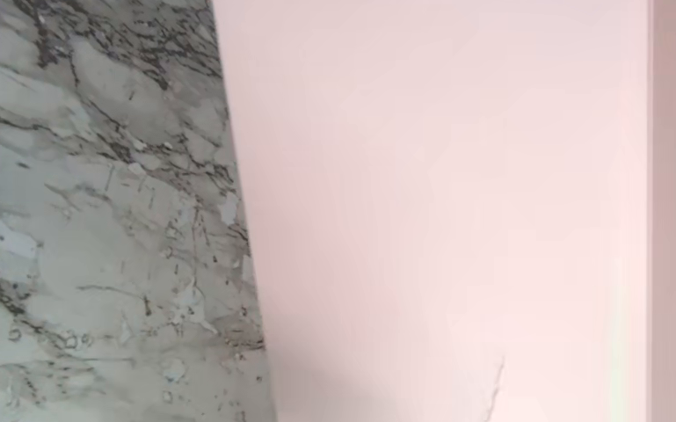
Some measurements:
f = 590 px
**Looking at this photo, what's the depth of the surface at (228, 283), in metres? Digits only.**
0.225

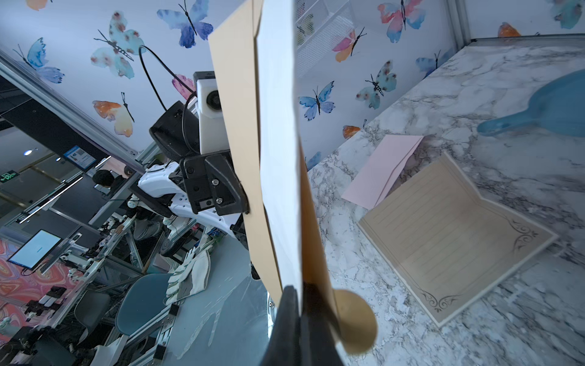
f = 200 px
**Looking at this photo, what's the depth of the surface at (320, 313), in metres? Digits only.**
0.075

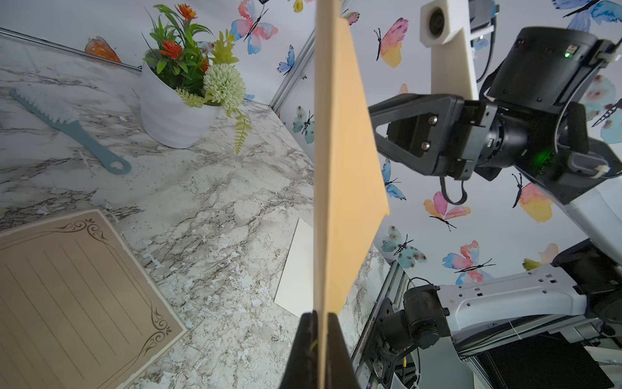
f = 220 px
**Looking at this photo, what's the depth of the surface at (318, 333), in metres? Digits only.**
0.077

